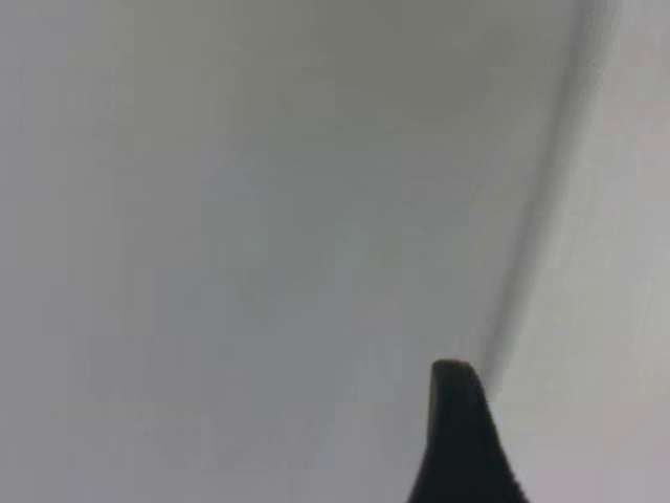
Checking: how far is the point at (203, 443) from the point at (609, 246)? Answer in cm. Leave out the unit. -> 30.8
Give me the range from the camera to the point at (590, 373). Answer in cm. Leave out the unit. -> 45.6
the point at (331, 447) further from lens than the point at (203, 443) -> yes
